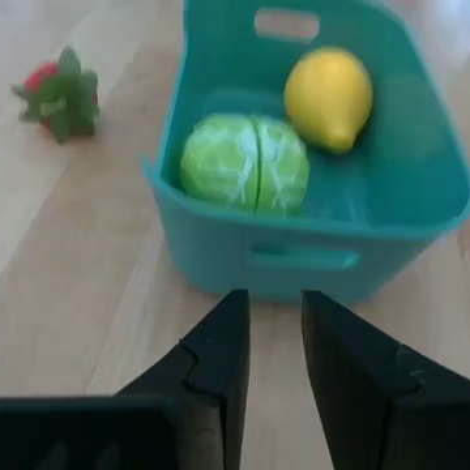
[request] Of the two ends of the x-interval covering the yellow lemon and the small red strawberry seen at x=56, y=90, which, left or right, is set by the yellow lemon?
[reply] right
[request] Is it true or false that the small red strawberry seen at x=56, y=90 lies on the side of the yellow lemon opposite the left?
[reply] false
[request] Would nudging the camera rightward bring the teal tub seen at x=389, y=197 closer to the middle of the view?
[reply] yes
